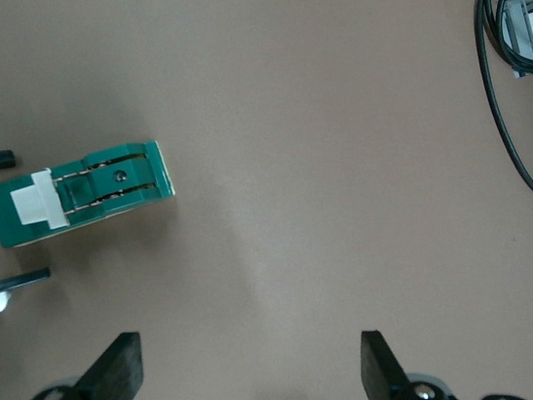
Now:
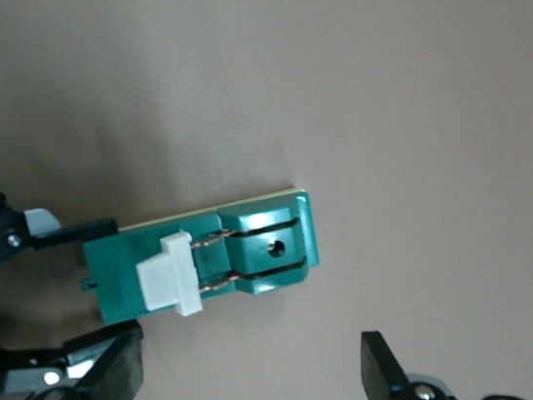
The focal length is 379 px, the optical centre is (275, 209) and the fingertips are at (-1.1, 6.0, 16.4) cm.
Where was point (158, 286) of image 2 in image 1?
[29, 207]
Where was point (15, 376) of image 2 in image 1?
out of view
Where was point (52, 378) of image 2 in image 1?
out of view
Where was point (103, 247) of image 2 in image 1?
out of view
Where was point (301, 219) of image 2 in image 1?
[149, 157]
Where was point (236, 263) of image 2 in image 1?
[95, 191]
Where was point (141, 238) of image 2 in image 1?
[23, 180]
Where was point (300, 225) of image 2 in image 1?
[145, 161]
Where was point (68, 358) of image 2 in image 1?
out of view
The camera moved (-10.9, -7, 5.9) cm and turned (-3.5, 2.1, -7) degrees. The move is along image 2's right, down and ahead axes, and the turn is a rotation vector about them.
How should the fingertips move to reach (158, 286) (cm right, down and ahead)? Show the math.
Match in image 1: (29, 207)
Lens distortion: small
Corrected for the turn = (29, 207) rotated by (3.5, -2.1, 7) degrees = (11, 152)
Parallax in x = 11 - 158 = -147 px
Pixels from centre = 11 - 275 = -264 px
Depth = (focal length * move right - pixels from centre * move ahead) / parallax = (379 * (-10.9) - (-264) * 5.9) / (-147) = (-4131.1 - (-1557.6)) / (-147) = -2573.5 / (-147) = 17.5 cm
Right of the camera = (x - centre x) * depth / focal length = (158 - 275) * 17.5 / 379 = -5.4 cm
Down from the camera = (y - centre y) * depth / focal length = (286 - 209) * 17.5 / 379 = 3.6 cm
Offset = (right, down, depth) - fingertips = (-5.4, 3.6, 17.5) - (-1.1, 6.0, 16.4) = (-4.3, -2.4, 1.1) cm
Between the fingers? no
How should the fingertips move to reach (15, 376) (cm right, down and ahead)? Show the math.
Match in image 1: out of view, so can't triangulate
Depth ~ 17.5 cm
Right of the camera ~ -12.2 cm
Down from the camera ~ 7.8 cm
Offset = (right, down, depth) - fingertips = (-12.2, 7.8, 17.5) - (-1.1, 6.0, 16.4) = (-11.1, 1.8, 1.1) cm
Between the fingers? no
